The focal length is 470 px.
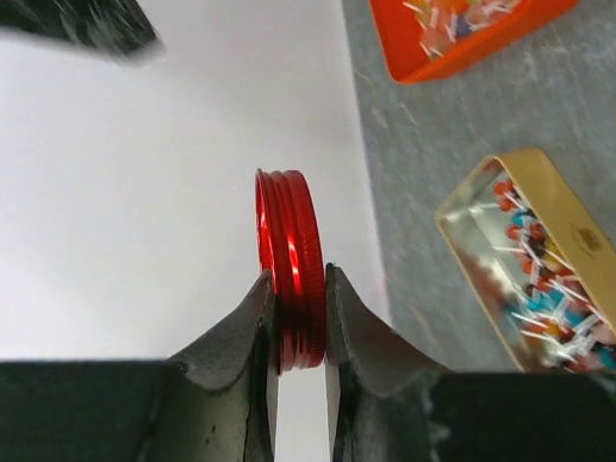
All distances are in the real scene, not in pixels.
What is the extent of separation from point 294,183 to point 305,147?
0.54 m

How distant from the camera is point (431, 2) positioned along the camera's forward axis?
462 mm

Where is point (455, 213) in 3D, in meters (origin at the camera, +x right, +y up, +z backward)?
(0.154, 0.018, -0.487)

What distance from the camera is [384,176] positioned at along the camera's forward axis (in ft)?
2.12

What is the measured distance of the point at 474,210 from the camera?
0.49 meters

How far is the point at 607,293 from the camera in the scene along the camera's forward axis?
34.3 cm

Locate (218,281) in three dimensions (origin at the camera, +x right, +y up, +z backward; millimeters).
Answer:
(-121, -69, -639)

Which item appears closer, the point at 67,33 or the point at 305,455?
the point at 67,33

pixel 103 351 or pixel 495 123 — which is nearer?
pixel 495 123

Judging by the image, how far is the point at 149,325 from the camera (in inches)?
24.07

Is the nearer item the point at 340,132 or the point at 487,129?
the point at 487,129

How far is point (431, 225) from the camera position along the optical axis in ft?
1.89

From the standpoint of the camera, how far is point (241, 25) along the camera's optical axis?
60.3cm

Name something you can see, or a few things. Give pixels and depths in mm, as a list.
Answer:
- round red lid (292,249): 120 mm

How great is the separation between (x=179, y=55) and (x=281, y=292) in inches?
21.27

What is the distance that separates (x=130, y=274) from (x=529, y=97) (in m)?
0.49

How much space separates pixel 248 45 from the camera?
61.0 centimetres

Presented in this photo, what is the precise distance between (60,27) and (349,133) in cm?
57.0
